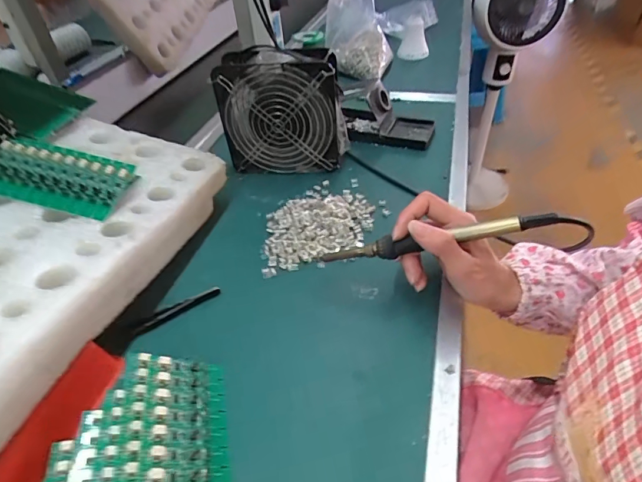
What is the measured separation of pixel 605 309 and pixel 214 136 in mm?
576

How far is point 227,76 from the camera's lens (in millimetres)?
487

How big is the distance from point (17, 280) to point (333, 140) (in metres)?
0.378

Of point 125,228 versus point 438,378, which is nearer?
point 438,378

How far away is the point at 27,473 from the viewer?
291 mm

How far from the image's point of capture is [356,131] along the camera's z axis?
2.101 ft

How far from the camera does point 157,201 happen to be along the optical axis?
1.351ft

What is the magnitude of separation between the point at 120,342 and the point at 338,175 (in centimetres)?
33.2

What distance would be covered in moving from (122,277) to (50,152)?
16.3cm

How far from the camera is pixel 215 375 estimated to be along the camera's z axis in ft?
1.110

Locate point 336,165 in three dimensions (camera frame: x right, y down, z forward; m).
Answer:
(0.021, -0.104, 0.559)

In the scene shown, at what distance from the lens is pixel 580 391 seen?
25.4 cm

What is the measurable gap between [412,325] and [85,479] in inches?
10.80

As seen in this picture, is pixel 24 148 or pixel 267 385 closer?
pixel 267 385

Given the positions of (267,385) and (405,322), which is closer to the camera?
(267,385)

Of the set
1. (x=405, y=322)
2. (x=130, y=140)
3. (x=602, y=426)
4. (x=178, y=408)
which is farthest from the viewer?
(x=130, y=140)

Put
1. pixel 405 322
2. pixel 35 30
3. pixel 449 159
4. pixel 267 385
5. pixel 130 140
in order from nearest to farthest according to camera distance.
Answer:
pixel 267 385 < pixel 405 322 < pixel 130 140 < pixel 449 159 < pixel 35 30

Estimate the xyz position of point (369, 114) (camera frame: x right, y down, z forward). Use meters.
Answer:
(0.078, -0.207, 0.662)

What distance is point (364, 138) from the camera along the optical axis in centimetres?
62.6

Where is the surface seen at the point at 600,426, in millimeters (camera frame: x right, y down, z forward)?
(152, 101, 222)

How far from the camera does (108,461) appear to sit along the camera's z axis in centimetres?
27.3

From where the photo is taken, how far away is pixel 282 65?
477 mm

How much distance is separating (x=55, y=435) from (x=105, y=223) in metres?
0.175
